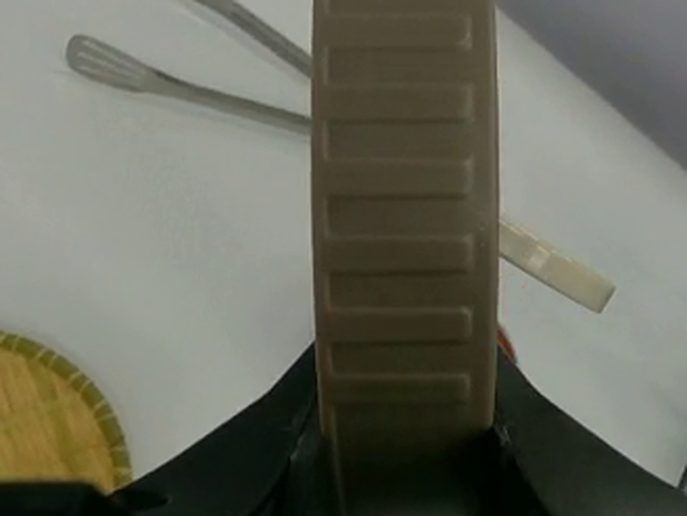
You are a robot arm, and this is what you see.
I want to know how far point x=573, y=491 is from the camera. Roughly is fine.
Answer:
About 0.07 m
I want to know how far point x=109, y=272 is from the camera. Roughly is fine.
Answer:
About 0.52 m
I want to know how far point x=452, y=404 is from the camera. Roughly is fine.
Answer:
About 0.09 m
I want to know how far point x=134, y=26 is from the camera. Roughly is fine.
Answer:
About 0.61 m
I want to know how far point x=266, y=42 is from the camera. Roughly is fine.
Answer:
About 0.64 m
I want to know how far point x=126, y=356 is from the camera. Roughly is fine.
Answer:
About 0.50 m
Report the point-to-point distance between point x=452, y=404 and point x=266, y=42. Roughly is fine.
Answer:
About 0.58 m
